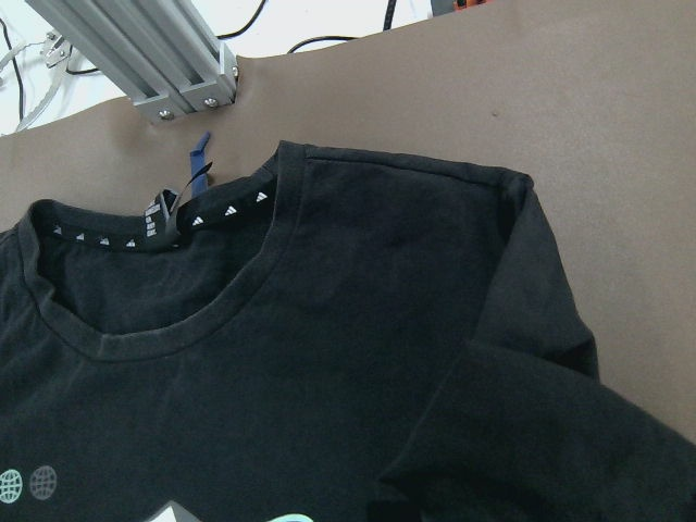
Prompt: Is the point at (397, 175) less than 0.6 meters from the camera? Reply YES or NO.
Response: YES.

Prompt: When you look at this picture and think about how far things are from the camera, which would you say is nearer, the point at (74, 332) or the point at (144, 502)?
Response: The point at (144, 502).

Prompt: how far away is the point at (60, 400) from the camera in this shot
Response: 0.289 meters.

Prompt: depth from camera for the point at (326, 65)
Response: 0.323 meters.

